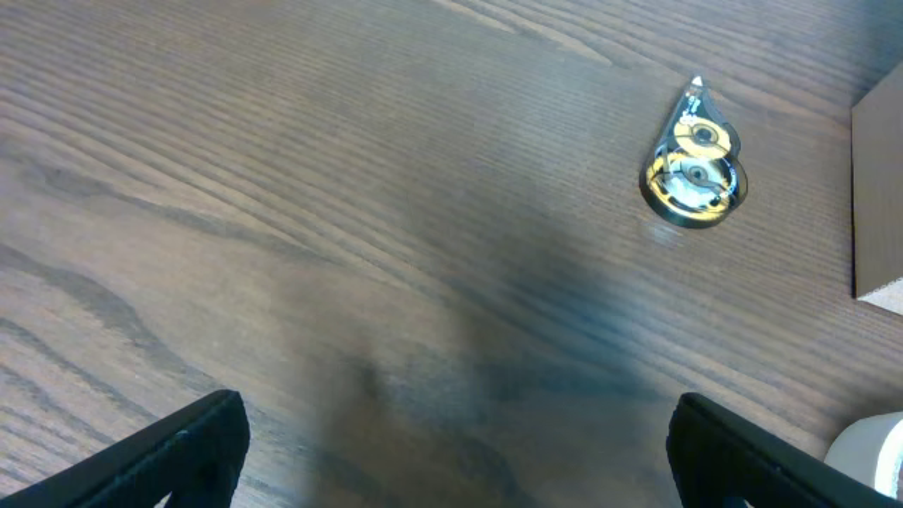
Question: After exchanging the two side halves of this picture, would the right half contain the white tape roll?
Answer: No

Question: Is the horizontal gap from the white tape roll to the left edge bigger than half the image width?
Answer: Yes

